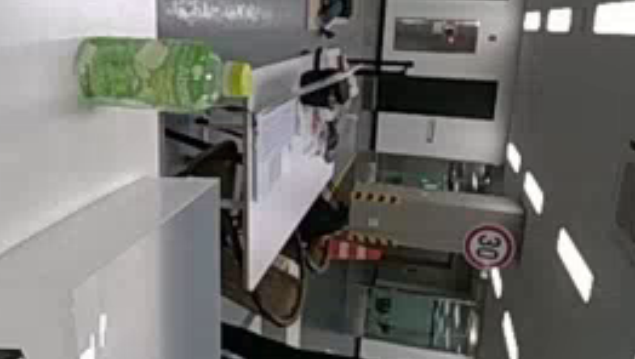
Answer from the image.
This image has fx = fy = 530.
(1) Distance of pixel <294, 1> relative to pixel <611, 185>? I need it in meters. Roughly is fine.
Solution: ~3.1m.
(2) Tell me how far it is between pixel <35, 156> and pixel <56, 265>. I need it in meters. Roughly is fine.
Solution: ~0.1m.
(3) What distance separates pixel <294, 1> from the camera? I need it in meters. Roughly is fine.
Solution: ~4.1m.
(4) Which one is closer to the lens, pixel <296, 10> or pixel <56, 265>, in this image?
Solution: Pixel <56, 265>.
